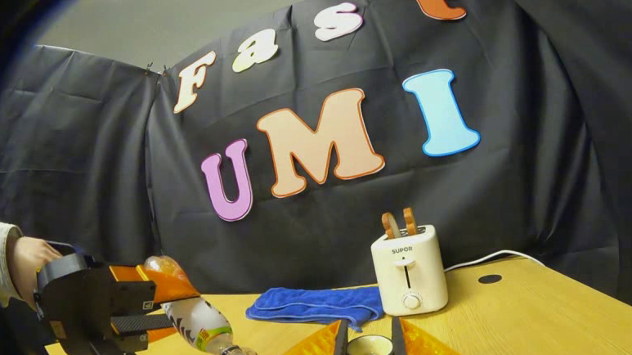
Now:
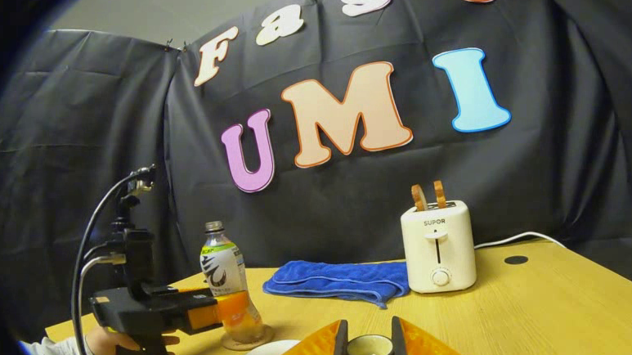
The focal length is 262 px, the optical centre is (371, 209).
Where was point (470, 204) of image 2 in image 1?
[441, 227]
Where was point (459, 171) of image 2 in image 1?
[430, 195]
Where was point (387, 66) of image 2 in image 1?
[359, 93]
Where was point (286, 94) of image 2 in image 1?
[261, 124]
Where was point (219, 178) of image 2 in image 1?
[200, 207]
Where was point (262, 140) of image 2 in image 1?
[240, 169]
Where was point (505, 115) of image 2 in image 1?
[474, 137]
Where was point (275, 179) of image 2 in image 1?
[254, 208]
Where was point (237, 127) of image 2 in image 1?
[216, 156]
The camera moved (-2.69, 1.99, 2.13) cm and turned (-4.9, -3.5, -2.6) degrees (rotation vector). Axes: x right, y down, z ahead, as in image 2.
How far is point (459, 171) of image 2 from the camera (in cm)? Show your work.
Match in image 1: (430, 195)
Lens distortion: too large to triangulate
Estimated depth ≈ 69.7 cm
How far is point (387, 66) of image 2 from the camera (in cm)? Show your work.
Match in image 1: (359, 93)
Lens distortion: too large to triangulate
Estimated depth ≈ 74.9 cm
